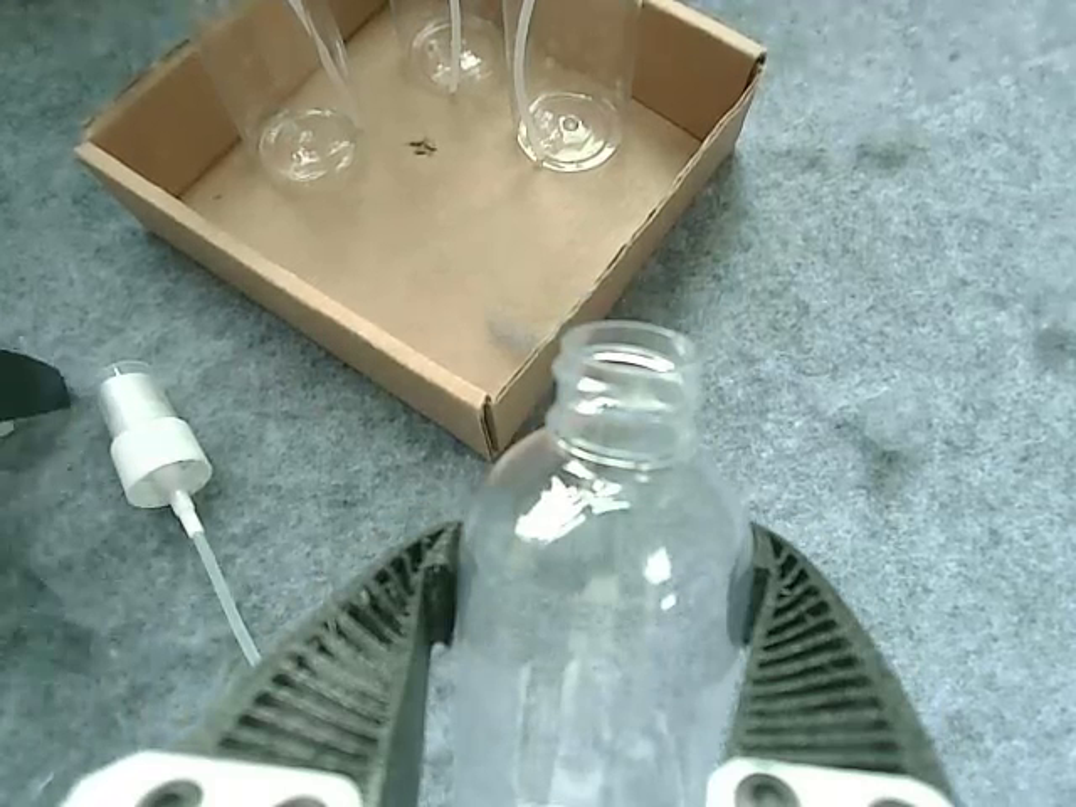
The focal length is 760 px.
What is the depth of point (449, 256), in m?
0.255
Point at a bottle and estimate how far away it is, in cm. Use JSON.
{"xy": [607, 550], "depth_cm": 10.6}
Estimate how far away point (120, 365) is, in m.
0.238
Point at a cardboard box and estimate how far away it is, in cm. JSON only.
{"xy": [439, 273], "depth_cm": 25.3}
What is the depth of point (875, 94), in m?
0.282
